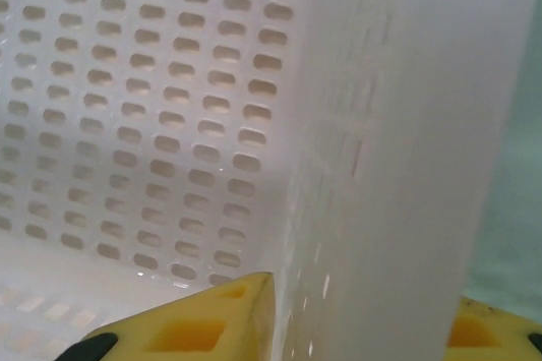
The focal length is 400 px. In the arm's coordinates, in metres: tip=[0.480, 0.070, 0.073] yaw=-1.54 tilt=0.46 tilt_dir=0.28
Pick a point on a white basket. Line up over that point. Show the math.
White basket: at (261, 80)
Going straight down, the gripper lands at: (341, 232)
Error right in the picture ≈ -0.030 m
Error up in the picture ≈ 0.058 m
Picture right, in the arm's axes = (cos(yaw), sin(yaw)) = (cos(-1.54), sin(-1.54)) = (0.031, -1.000)
Picture up, in the arm's axes = (-sin(yaw), cos(yaw)) = (1.000, 0.031)
Move = error right × picture right + error up × picture up = -0.030 × (0.031, -1.000) + 0.058 × (1.000, 0.031) = (0.057, 0.032) m
Target = tip + move = (0.480, 0.070) + (0.057, 0.032) = (0.537, 0.102) m
Length of the move = √(0.057² + 0.032²) = 0.065 m
Lined up already (within 0.02 m)? 0.065 ≥ 0.02, so no
